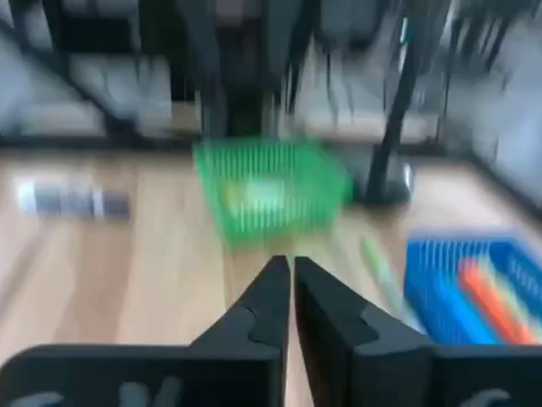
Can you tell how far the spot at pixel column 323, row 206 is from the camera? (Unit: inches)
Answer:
15.6 in
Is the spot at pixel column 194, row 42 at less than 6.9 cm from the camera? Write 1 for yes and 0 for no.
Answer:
0
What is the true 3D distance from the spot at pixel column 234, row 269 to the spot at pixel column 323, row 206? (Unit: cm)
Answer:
11.7 cm
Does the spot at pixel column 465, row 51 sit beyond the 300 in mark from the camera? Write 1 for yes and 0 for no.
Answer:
0
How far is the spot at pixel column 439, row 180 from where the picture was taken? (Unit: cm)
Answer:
55.3 cm
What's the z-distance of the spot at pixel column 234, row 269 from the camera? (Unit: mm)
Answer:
358 mm
